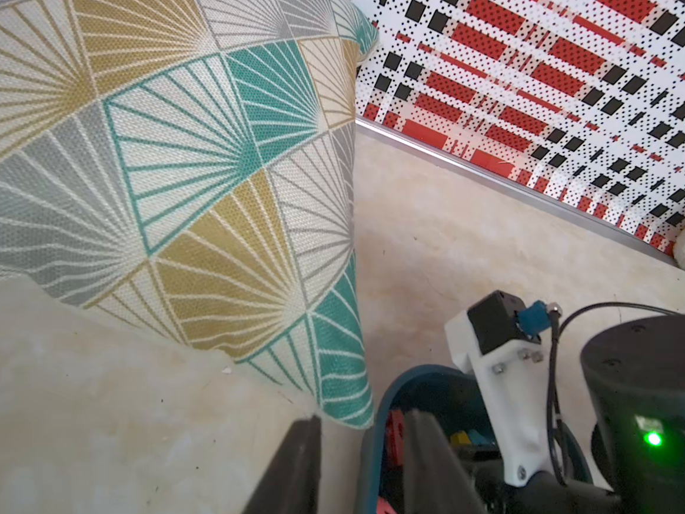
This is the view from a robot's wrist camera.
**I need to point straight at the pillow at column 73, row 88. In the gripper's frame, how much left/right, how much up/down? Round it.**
5 inches left / 2 inches up

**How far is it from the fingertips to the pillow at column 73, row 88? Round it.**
8 inches

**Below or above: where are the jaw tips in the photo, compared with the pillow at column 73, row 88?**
below

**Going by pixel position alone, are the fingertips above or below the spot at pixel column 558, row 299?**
below

